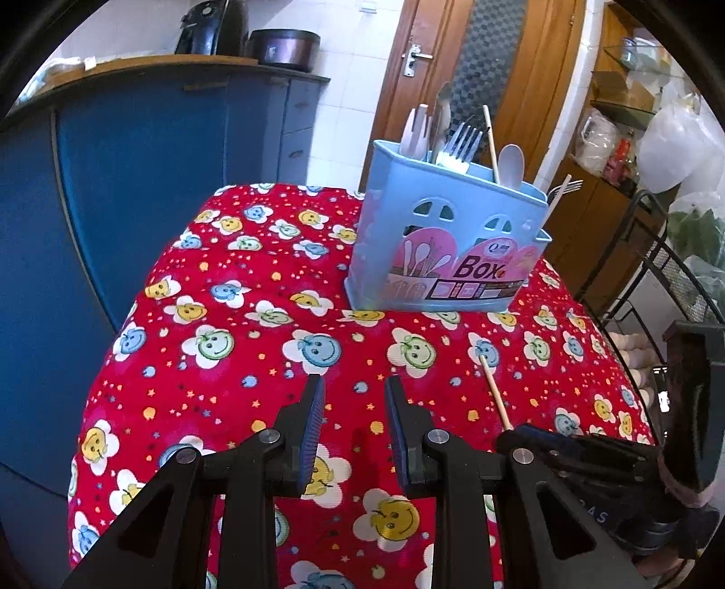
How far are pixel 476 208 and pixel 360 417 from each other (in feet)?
0.548

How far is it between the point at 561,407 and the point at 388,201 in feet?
0.788

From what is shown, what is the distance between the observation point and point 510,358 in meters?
0.234

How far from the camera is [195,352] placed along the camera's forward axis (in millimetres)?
169

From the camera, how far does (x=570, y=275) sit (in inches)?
32.97

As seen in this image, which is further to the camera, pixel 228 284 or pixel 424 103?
pixel 424 103

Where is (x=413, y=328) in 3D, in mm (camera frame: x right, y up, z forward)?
(46, -14, 223)

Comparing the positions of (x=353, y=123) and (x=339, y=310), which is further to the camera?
(x=353, y=123)

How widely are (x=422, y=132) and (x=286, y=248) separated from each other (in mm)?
185

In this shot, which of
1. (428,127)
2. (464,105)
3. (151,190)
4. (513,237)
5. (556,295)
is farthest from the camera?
(464,105)

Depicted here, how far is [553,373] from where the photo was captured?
22.9 centimetres

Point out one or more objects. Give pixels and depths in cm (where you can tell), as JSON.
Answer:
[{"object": "red flowered tablecloth", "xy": [226, 362], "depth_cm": 17.1}, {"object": "wooden door", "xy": [476, 68]}, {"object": "blue kitchen counter", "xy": [136, 181], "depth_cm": 35.3}, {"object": "single wooden chopstick", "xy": [495, 393], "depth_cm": 19.9}, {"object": "black wire rack", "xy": [657, 272]}, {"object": "light blue utensil box", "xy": [444, 253], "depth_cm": 20.5}]

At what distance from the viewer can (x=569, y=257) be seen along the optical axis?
85.4 cm

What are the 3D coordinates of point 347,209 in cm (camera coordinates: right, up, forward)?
(-1.3, 14.5, 38.5)

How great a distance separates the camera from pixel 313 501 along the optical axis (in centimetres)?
12.7

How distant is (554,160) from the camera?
1.006 metres

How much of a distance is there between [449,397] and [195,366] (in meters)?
0.183

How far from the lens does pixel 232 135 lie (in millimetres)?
601
